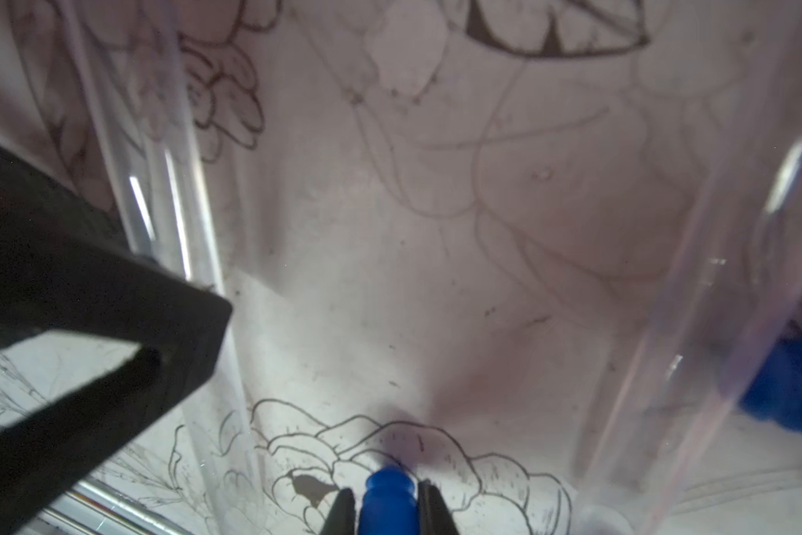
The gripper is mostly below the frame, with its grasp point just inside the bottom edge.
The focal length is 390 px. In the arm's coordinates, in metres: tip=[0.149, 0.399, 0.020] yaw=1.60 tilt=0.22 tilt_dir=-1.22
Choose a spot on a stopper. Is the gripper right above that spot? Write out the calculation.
Stopper: pixel (385, 521)
Where the gripper would land: (389, 511)
Offset right in the image ~ 0.000 m
Offset up in the image ~ 0.004 m
Image right, in the arm's axes = (cos(yaw), sin(yaw)) = (cos(1.60), sin(1.60)) = (-0.029, 1.000)
Image up, in the arm's axes = (-sin(yaw), cos(yaw)) = (-1.000, -0.029)
Move = offset right * image right + offset up * image up = 0.000 * (-0.029, 1.000) + 0.004 * (-1.000, -0.029) = (-0.004, 0.000) m
Goal = tip + move = (0.149, 0.399) + (-0.004, 0.000) = (0.145, 0.399) m
Length of the move = sqrt((-0.004)**2 + 0.000**2) = 0.004 m
Lined up (within 0.02 m)? 0.004 < 0.02, so yes
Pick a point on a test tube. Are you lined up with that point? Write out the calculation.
Test tube: pixel (153, 189)
Where the gripper would land: (389, 511)
Offset right in the image ~ -0.051 m
Offset up in the image ~ 0.068 m
Image right, in the arm's axes = (cos(yaw), sin(yaw)) = (cos(1.60), sin(1.60)) = (-0.029, 1.000)
Image up, in the arm's axes = (-sin(yaw), cos(yaw)) = (-1.000, -0.029)
Move = offset right * image right + offset up * image up = -0.051 * (-0.029, 1.000) + 0.068 * (-1.000, -0.029) = (-0.067, -0.053) m
Goal = tip + move = (0.149, 0.399) + (-0.067, -0.053) = (0.082, 0.346) m
Length of the move = sqrt((-0.067)**2 + (-0.053)**2) = 0.085 m
Lined up (within 0.02 m)? 0.085 >= 0.02, so no
